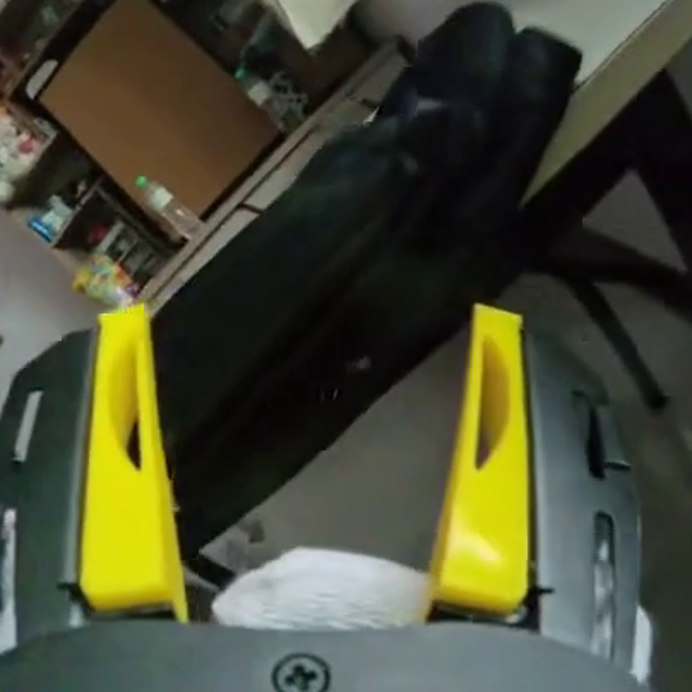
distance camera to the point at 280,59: 4.9 feet
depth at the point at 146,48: 4.8 feet
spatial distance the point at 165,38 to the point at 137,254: 3.0 feet
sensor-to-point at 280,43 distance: 4.8 feet
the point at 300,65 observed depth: 5.0 feet
